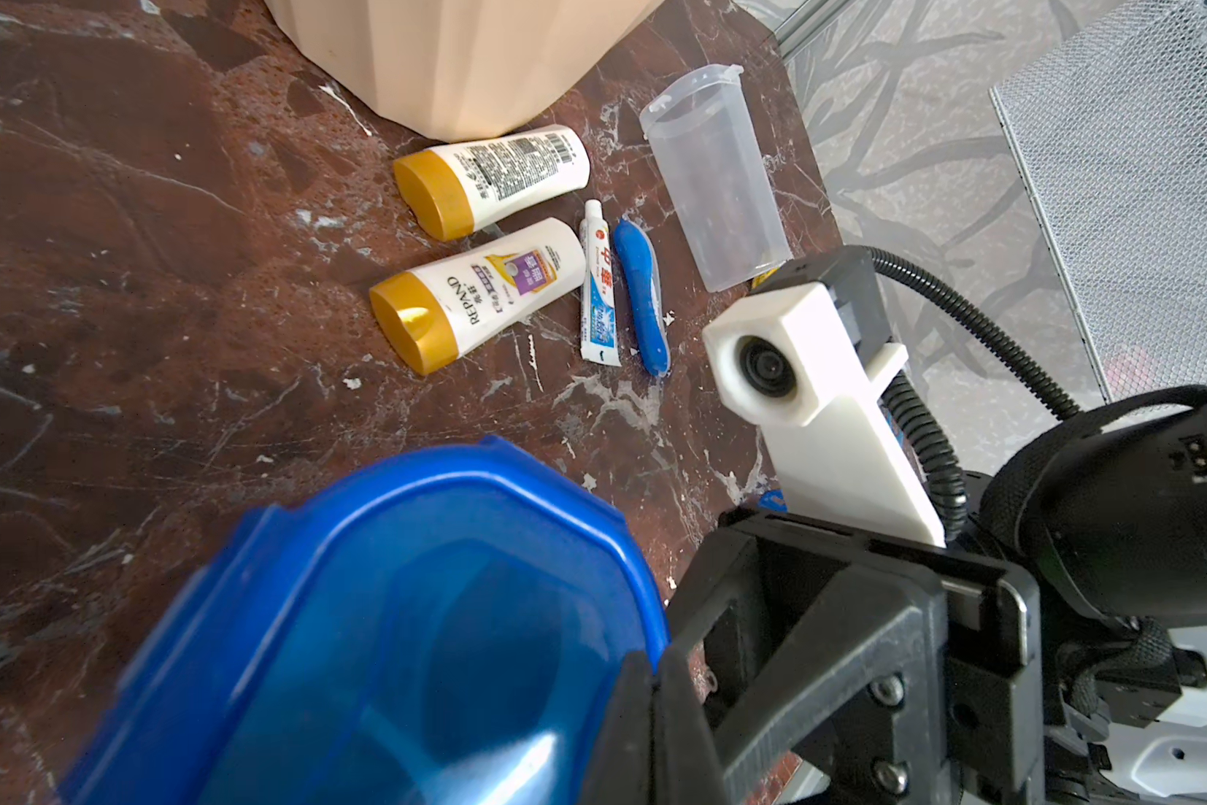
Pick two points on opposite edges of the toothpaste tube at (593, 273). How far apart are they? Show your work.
Real size ≈ 10.5 cm
Opposite edges: (589, 200), (600, 363)
Apparent size = √((600 - 589)² + (363 - 200)²) = 163 px
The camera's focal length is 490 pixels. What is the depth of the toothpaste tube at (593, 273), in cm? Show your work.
Depth = focal length · real size / apparent size = 490 · 10.5 / 163 = 31.6 cm
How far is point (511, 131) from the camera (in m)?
0.295
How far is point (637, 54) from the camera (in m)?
0.440
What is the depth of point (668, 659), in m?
0.090
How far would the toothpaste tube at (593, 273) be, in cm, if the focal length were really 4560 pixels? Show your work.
Depth = focal length · real size / apparent size = 4560 · 10.5 / 163 = 293.7 cm
